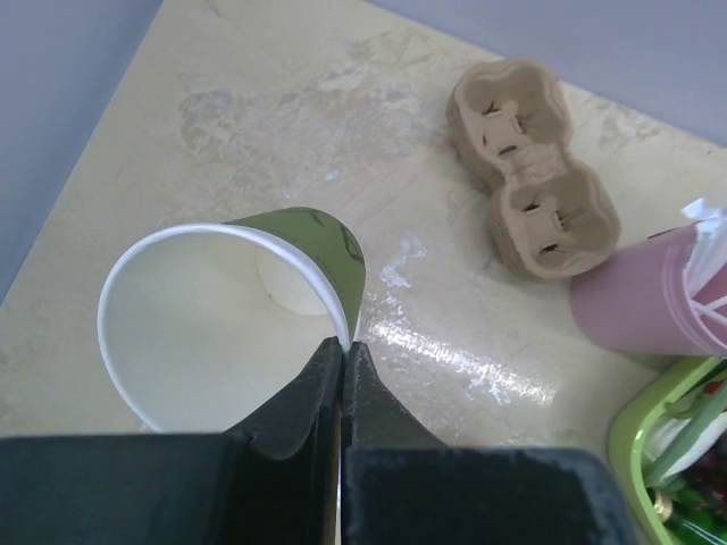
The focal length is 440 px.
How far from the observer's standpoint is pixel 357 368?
0.113 metres

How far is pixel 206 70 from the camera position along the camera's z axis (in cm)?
47.3

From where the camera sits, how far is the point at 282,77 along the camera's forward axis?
1.567ft

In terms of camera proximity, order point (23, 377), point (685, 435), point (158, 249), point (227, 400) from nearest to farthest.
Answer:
1. point (158, 249)
2. point (227, 400)
3. point (685, 435)
4. point (23, 377)

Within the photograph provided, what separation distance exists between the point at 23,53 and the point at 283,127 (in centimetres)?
23.1

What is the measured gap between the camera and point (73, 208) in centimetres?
44.3

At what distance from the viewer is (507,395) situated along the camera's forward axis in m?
0.446

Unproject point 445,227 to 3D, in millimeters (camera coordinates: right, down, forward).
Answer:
(79, -51, 466)

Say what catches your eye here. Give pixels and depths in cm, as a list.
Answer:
- lidless paper cup (206, 329): 18.8 cm

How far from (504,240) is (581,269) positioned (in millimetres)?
70

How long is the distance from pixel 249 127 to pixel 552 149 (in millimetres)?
306

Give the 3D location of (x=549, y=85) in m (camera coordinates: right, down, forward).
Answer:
(0.170, -0.182, 0.420)

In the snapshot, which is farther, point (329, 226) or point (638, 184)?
point (638, 184)

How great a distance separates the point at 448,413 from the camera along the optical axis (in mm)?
440

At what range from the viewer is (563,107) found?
1.371 ft

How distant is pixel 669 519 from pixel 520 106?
415mm

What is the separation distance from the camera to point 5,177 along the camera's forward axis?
0.408 meters

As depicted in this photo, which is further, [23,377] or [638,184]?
[638,184]
